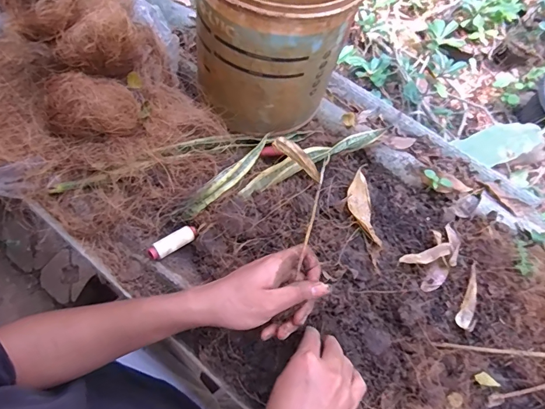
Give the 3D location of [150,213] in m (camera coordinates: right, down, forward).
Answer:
(-0.145, 0.011, 0.449)

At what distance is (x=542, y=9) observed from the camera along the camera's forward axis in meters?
1.756

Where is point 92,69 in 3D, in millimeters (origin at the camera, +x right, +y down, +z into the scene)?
(-210, -158, 436)

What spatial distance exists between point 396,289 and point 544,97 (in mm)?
1602

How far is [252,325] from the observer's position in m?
0.354

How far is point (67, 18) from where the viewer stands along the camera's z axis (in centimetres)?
40.2

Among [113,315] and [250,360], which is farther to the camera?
[250,360]

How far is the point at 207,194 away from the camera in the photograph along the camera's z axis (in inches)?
18.02

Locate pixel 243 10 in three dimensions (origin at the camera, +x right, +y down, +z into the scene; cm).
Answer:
(-2.7, -17.6, 35.5)

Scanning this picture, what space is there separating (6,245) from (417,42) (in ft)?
5.968

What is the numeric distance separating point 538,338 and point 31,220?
3.965ft

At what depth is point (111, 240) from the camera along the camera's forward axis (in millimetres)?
443

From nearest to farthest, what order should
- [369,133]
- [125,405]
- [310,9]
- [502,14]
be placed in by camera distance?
[310,9] → [125,405] → [369,133] → [502,14]

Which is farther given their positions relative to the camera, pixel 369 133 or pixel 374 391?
pixel 369 133

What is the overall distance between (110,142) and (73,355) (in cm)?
23.6

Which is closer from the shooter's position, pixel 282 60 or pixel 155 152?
pixel 282 60

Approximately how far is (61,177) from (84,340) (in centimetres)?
19.7

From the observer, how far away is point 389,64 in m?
1.636

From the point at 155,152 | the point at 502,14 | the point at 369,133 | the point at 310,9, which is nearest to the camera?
the point at 310,9

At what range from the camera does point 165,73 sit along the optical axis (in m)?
0.467

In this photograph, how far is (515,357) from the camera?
0.430 m

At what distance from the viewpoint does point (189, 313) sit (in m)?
0.351

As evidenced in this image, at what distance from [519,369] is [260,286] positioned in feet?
0.942
